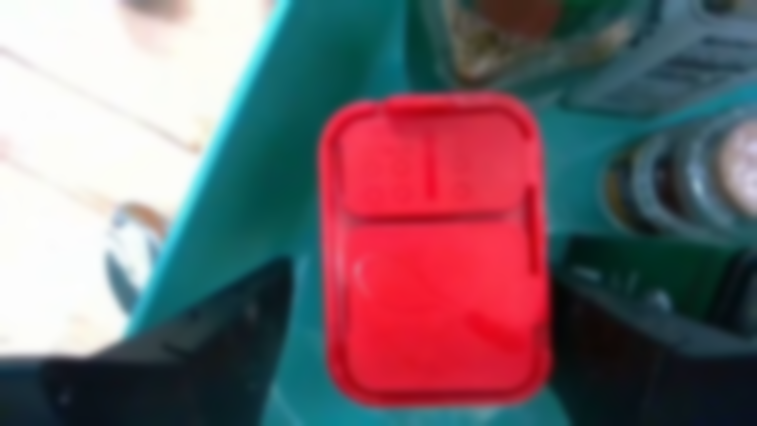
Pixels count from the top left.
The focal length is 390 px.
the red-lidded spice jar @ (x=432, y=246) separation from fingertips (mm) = 31
